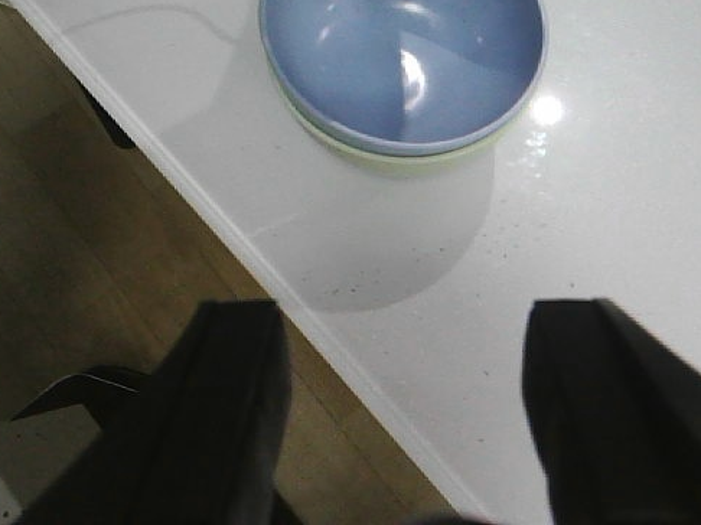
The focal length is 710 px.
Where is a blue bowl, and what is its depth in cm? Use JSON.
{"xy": [400, 28], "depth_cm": 38.8}
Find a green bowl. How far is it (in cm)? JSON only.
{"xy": [430, 159], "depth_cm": 31.9}
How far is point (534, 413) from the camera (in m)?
0.107
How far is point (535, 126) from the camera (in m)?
0.389
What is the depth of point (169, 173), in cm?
37.3
